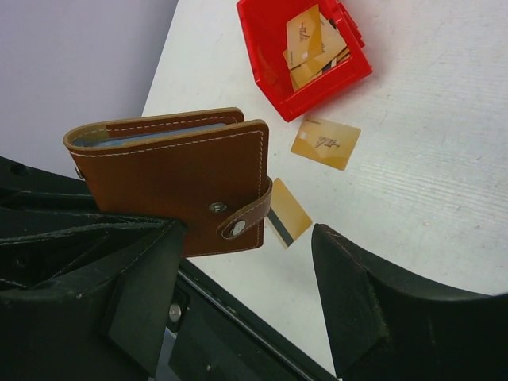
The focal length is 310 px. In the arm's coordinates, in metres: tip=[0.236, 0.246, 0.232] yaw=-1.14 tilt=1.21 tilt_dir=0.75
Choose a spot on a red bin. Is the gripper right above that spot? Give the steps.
Red bin: at (263, 17)
Where the gripper would land: (395, 245)
Error right in the image ≈ -0.133 m
Error up in the image ≈ 0.323 m
Image right, in the arm's axes = (cos(yaw), sin(yaw)) = (cos(-1.14), sin(-1.14)) = (0.418, -0.909)
Image up, in the arm's axes = (-sin(yaw), cos(yaw)) = (0.909, 0.418)
Move = error right × image right + error up × image up = -0.133 × (0.418, -0.909) + 0.323 × (0.909, 0.418) = (0.238, 0.256) m
Target = tip + move = (0.236, 0.246) + (0.238, 0.256) = (0.474, 0.502) m
Distance to move = √(0.238² + 0.256²) = 0.350 m
Lined up (within 0.02 m)? 0.350 ≥ 0.02, so no
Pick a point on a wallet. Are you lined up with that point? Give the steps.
Wallet: at (200, 176)
Where the gripper would land: (395, 245)
Error right in the image ≈ -0.008 m
Error up in the image ≈ 0.023 m
Image right, in the arm's axes = (cos(yaw), sin(yaw)) = (cos(-1.14), sin(-1.14)) = (0.418, -0.909)
Image up, in the arm's axes = (-sin(yaw), cos(yaw)) = (0.909, 0.418)
Move = error right × image right + error up × image up = -0.008 × (0.418, -0.909) + 0.023 × (0.909, 0.418) = (0.018, 0.017) m
Target = tip + move = (0.236, 0.246) + (0.018, 0.017) = (0.254, 0.263) m
Distance to move = √(0.018² + 0.017²) = 0.025 m
Lined up (within 0.02 m)? 0.025 ≥ 0.02, so no
